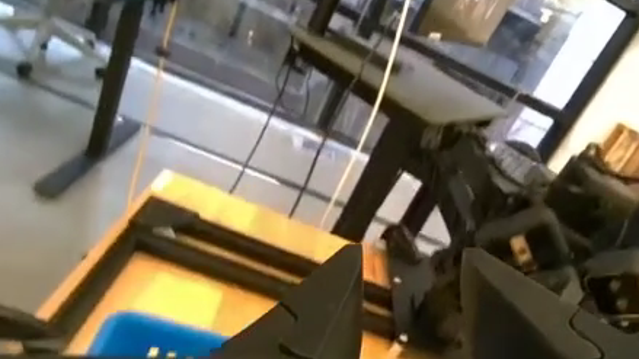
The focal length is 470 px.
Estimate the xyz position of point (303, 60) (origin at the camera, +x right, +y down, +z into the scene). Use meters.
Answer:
(-0.032, -0.260, 1.039)

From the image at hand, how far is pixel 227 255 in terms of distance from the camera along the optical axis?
0.518 metres

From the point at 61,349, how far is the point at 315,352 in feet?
1.210

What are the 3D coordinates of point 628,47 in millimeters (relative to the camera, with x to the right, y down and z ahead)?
(1847, -795, 2643)

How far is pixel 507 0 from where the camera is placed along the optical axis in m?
1.153

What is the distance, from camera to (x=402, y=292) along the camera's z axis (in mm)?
568

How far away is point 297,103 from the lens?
8.656ft

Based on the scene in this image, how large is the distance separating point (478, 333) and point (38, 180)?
1.626 meters

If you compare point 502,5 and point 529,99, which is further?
point 529,99

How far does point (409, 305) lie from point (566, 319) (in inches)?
19.97

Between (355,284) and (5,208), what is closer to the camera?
(355,284)

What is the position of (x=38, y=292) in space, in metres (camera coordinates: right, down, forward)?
(-0.660, 0.269, 1.172)

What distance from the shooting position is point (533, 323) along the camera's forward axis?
2.63 inches

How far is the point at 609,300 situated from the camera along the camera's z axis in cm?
32.3

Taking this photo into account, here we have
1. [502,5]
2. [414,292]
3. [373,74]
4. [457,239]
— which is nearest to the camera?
[457,239]

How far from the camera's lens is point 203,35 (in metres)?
2.561

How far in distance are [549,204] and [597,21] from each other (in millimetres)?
2864

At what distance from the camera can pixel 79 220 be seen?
4.626ft

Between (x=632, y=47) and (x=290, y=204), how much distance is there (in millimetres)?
2277

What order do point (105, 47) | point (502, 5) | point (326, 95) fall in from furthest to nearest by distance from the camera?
point (326, 95)
point (105, 47)
point (502, 5)

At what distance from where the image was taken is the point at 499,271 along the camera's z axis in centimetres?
8.8

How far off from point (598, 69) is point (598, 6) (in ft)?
1.215

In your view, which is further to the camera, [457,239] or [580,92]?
[580,92]
